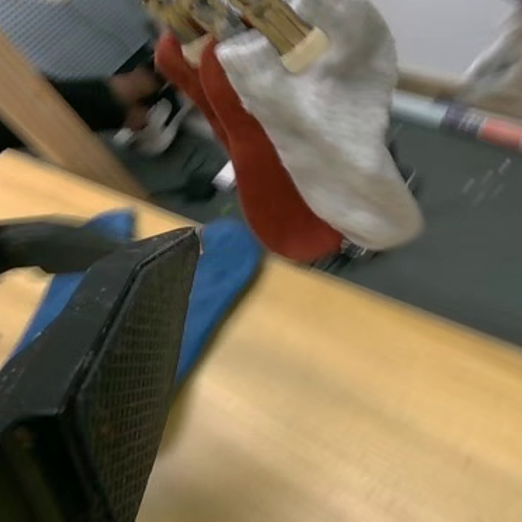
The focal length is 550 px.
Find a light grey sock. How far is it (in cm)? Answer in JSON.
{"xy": [321, 114], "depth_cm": 25.1}
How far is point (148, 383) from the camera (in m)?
0.078
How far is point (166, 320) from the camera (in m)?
0.086
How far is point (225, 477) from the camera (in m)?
0.302
